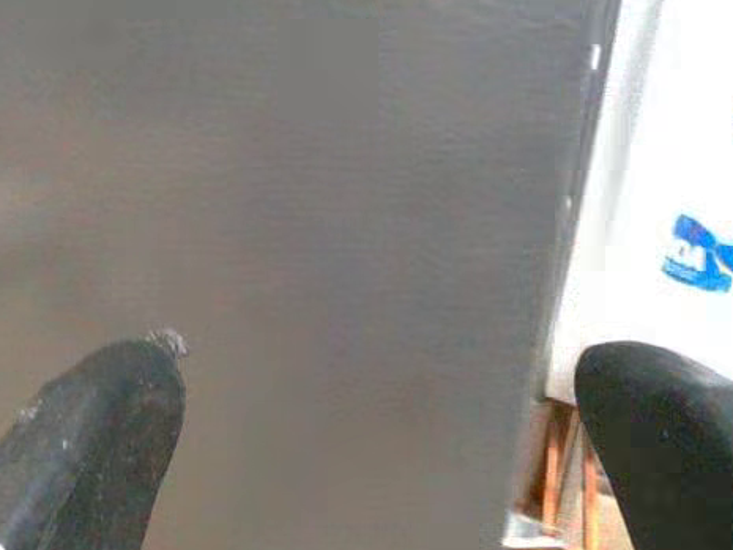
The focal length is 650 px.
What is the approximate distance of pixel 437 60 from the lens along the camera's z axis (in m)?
0.156

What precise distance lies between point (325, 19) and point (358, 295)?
7.3 centimetres

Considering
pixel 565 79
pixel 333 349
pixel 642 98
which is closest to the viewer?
pixel 565 79

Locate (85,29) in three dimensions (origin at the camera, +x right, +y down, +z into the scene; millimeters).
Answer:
(-78, -68, 177)

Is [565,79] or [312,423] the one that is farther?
[312,423]

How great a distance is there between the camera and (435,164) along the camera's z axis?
165mm

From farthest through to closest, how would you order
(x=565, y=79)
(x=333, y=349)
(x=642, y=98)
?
1. (x=642, y=98)
2. (x=333, y=349)
3. (x=565, y=79)

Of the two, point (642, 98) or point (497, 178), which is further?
point (642, 98)

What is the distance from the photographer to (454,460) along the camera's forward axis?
0.634 ft

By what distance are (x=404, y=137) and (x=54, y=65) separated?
10.5cm

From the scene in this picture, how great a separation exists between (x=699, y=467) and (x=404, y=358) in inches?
4.60

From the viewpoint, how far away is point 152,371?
0.280 ft

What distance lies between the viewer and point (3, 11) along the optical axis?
182 millimetres

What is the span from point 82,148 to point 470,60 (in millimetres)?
116

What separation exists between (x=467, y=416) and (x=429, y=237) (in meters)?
0.055

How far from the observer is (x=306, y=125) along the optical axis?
0.556 feet

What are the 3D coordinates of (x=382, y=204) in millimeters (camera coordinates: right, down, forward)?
(4, -18, 172)

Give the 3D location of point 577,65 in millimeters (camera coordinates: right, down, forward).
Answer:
(48, -47, 150)

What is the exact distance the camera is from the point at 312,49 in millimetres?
163

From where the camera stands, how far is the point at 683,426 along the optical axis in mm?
76

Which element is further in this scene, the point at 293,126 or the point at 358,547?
the point at 358,547

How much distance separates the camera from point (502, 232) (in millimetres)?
167

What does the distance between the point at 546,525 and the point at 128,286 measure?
361mm
